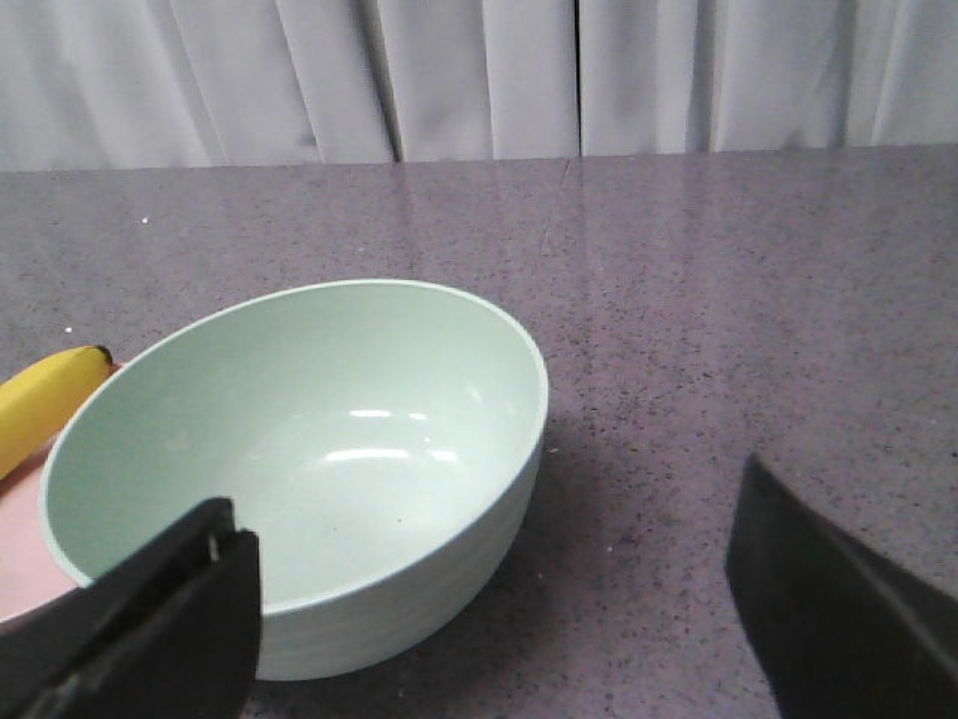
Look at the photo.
Query: Suppose a robot must pull the banana, not push it, so it lines up with the image centre. Which side of the banana should the gripper hold, right or left?
Result: right
Query: Relative to the banana, is steering to the right a move toward or away from it?
Result: away from
